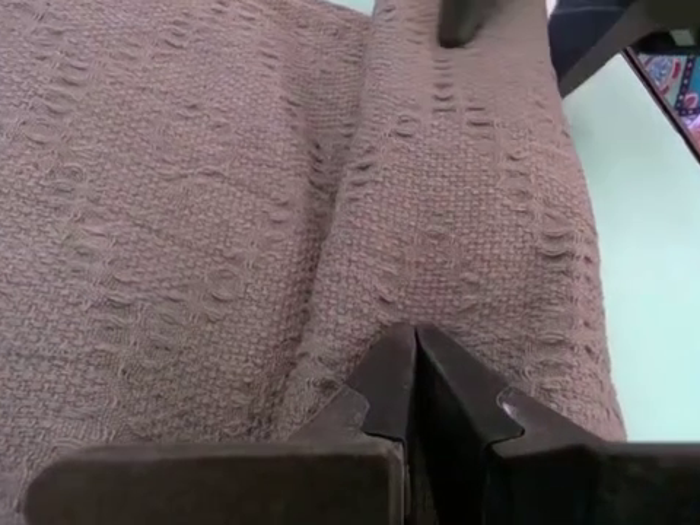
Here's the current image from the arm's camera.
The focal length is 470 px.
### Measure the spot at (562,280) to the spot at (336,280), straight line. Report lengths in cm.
5.4

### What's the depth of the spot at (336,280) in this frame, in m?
0.116

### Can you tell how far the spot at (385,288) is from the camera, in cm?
11.4

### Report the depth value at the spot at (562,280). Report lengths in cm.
11.1

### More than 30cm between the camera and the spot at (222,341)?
no

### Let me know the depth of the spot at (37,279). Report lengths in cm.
13.0

